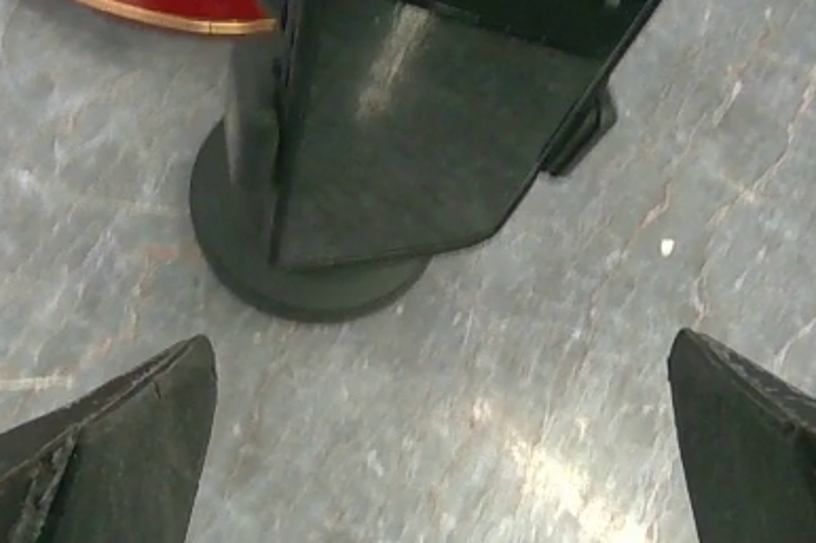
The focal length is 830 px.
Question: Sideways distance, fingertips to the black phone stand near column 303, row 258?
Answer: Around 1.7 in left.

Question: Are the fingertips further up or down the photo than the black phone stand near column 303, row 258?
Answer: The fingertips are further down in the photo.

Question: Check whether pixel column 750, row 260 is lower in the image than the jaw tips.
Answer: No.

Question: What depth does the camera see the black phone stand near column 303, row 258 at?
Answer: Depth: 9.9 in.

